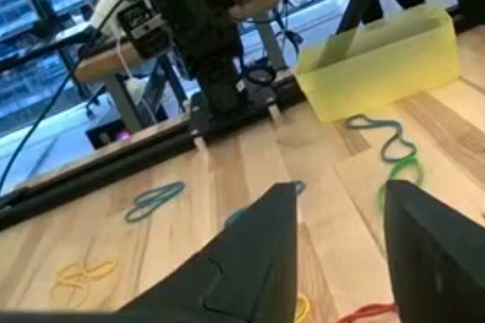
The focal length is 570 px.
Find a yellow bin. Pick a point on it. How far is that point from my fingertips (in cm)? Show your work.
Where the fingertips would meet: pixel (346, 208), depth ~ 11.0 cm
Yellow bin: pixel (397, 64), depth ~ 64.2 cm
Forward = object depth - fingertip depth = 64.2 - 11.0 = 53.2 cm
Right of the fingertips ~ 10.7 cm
Down from the fingertips ~ -6.9 cm
Total distance = sqrt(forward**2 + right**2 + down**2) = sqrt(53.2**2 + 10.7**2 + (-6.9)**2) = 54.7 cm
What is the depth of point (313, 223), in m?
0.489
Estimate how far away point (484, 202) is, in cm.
42.3
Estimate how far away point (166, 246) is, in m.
0.548
